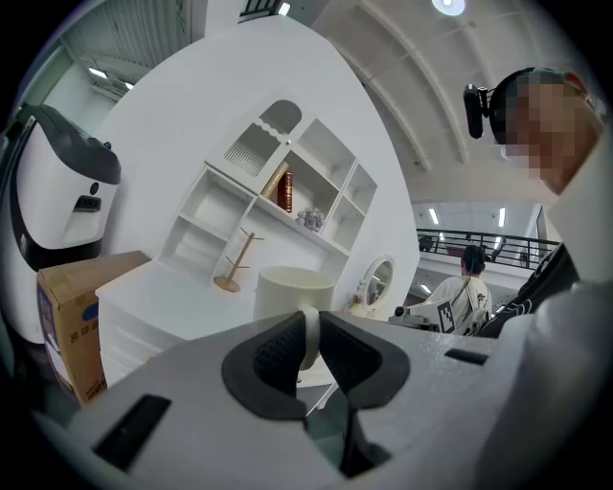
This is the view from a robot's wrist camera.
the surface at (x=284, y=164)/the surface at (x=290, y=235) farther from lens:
the surface at (x=290, y=235)
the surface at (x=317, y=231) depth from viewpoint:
81.9 cm
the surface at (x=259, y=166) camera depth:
63.4 cm
